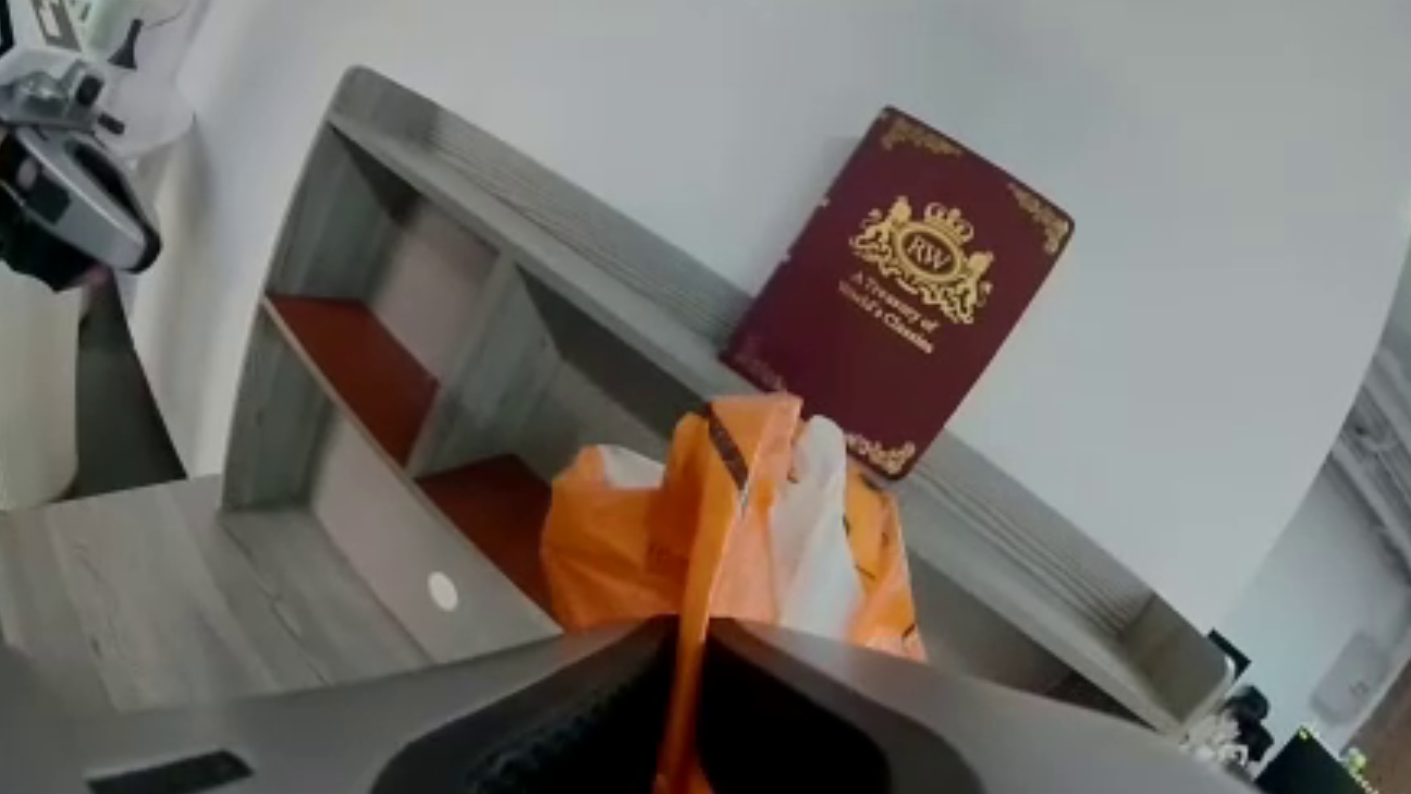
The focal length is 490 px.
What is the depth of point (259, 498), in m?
0.56
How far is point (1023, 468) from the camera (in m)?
0.34
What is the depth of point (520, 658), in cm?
8.1
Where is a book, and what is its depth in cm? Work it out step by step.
Pixel: (922, 253)
Opposite edges: (804, 230), (992, 355)
Span in the image = sqrt((992 - 804)^2 + (355 - 230)^2) = 226 px
Actual span ≈ 15.4 cm
Distance from the camera = focal length * actual span / span in the image = 490 * 15.4 / 226 = 33.4 cm
